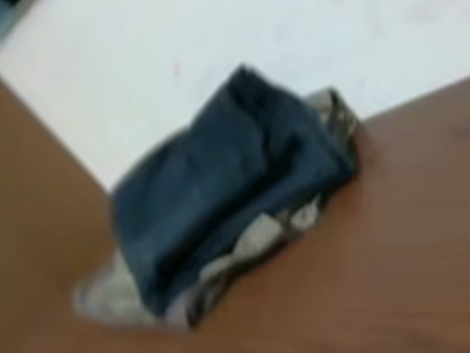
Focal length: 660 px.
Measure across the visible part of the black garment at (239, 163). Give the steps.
True size ≈ 26.1 cm
Opposite edges: (122, 248), (313, 110)
Size in pixels = √((313 − 122)² + (248 − 110)²) = 236 px
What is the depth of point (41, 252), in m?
1.079
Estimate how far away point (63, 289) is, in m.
1.083
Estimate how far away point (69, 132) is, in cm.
108.5
